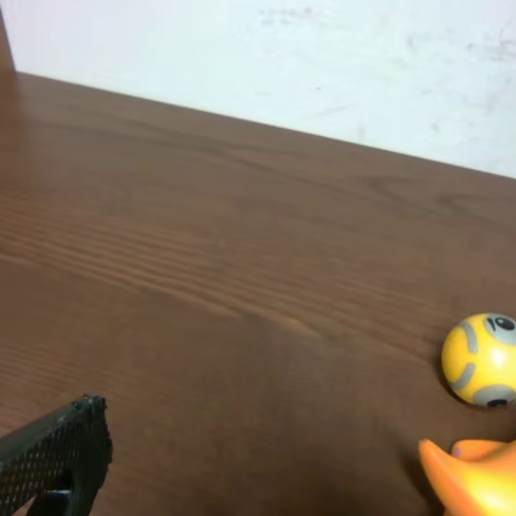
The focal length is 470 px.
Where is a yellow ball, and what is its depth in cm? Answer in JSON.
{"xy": [488, 349], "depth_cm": 27.3}
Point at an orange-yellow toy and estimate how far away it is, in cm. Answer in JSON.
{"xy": [495, 480], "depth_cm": 20.1}
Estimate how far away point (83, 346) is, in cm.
29.9
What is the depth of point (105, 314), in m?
0.322
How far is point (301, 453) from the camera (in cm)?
26.1
